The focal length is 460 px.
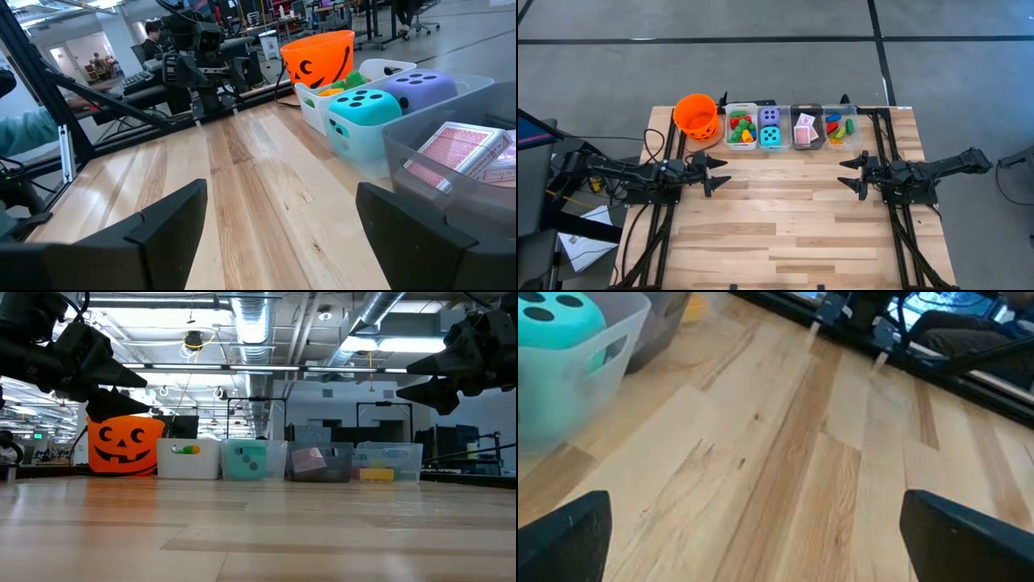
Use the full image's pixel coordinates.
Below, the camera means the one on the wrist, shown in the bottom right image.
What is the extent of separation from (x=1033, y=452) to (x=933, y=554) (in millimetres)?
610

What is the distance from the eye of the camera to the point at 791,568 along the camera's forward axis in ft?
0.950

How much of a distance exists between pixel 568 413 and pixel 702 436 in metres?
0.112

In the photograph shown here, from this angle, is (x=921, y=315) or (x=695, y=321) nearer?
(x=695, y=321)

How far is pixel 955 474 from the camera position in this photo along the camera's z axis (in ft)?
1.602

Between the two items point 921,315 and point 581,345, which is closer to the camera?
point 581,345

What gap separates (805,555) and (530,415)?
0.192 metres

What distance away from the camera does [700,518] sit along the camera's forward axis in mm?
291

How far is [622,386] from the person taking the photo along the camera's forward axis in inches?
14.86

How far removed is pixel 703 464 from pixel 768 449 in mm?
69

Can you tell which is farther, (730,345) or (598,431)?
(730,345)

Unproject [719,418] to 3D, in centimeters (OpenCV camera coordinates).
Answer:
(-5.0, -1.5, 39.6)

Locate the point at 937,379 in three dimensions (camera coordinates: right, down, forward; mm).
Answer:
(233, -85, 704)

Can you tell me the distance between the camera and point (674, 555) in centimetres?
25.9

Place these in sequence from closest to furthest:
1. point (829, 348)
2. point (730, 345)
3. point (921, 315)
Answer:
point (730, 345) → point (829, 348) → point (921, 315)

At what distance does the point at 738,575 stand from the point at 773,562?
29 mm

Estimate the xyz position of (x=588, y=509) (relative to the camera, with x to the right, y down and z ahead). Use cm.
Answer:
(-3.8, 1.5, 8.9)

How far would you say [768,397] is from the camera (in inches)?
18.25

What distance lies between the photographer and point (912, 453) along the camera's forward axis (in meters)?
0.490

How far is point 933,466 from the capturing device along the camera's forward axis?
48.5 cm

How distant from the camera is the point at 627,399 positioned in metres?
0.365

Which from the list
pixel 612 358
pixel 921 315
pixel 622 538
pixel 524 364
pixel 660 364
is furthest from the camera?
pixel 921 315

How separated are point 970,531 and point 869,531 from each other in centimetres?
27.2
